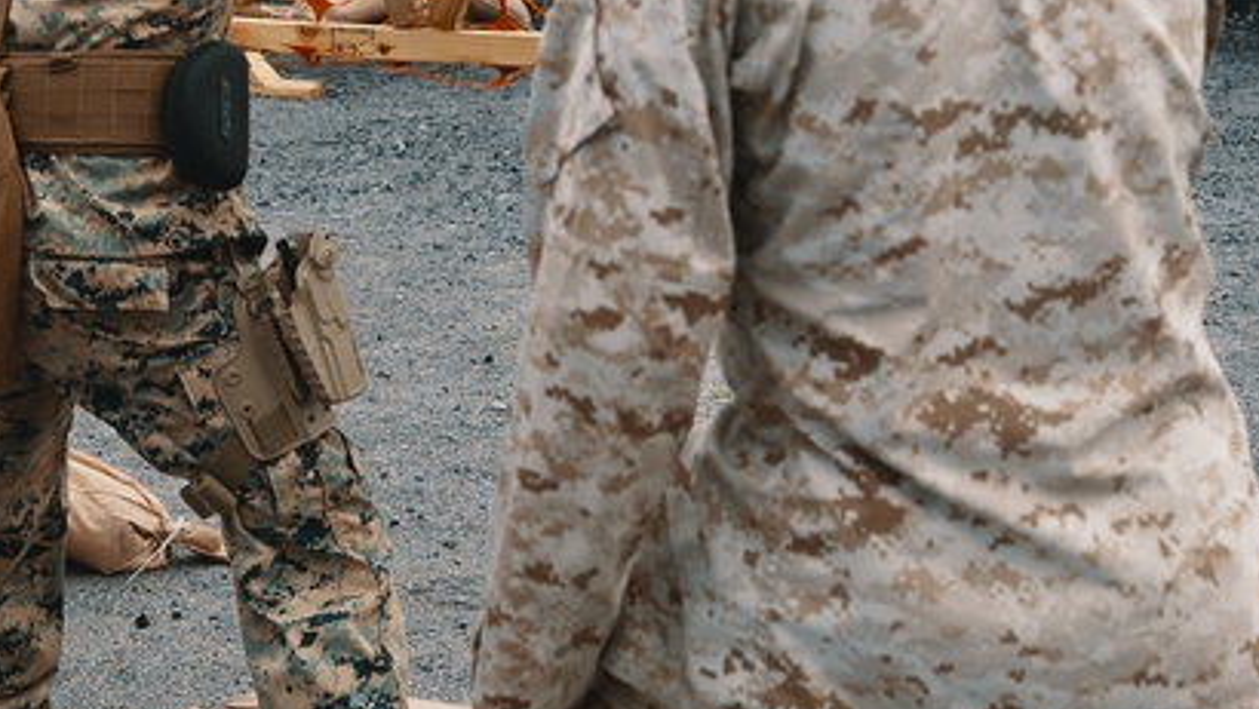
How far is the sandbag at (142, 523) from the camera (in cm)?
584.0
